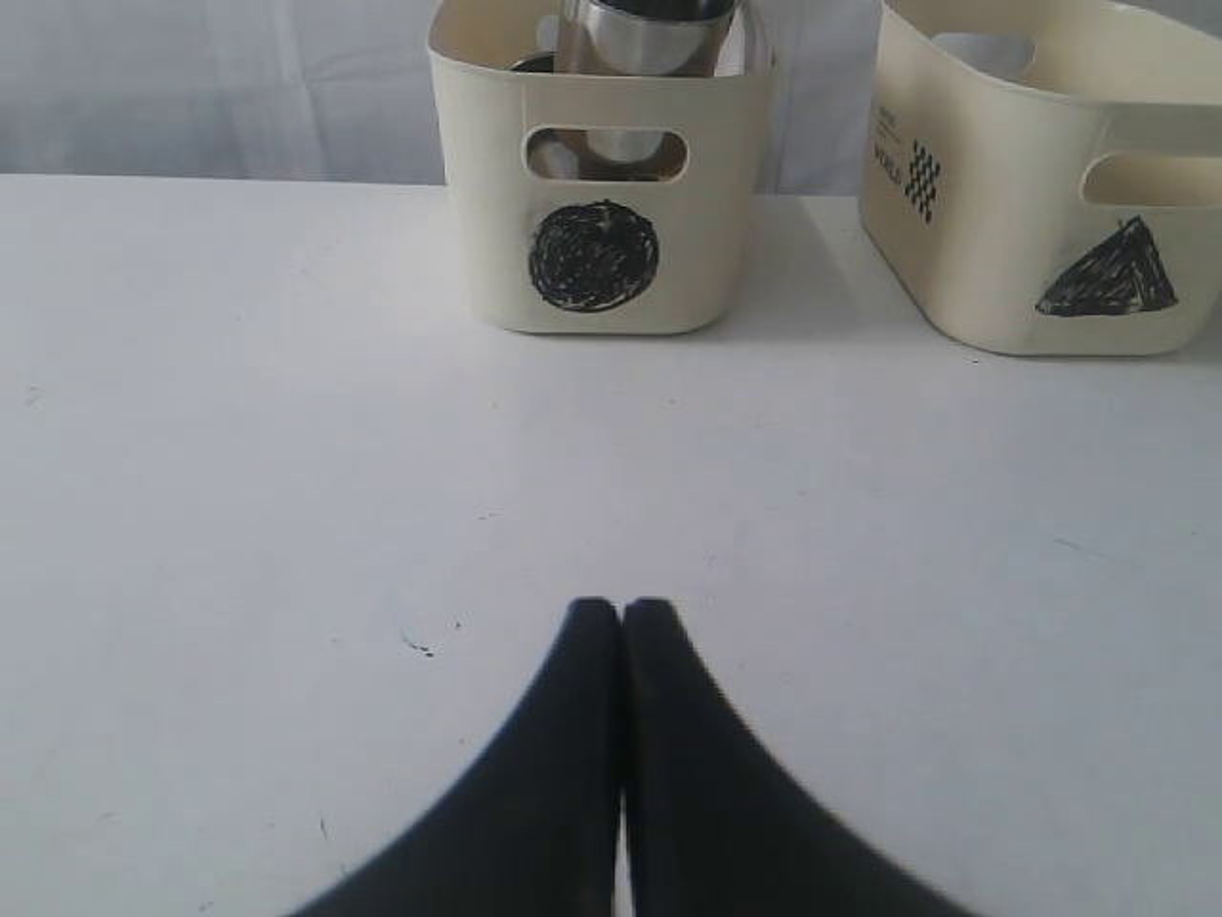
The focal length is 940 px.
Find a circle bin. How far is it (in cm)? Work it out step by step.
Location: (583, 253)
Opposite edges: (445, 167), (757, 167)
Size in the image = 757 - 445 = 312 px
Real size ~ 15.5 cm
Depth = focal length * real size / size in the image = 940 * 15.5 / 312 = 46.7 cm
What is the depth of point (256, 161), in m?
0.76
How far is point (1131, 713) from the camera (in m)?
0.32
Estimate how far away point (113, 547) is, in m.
0.37
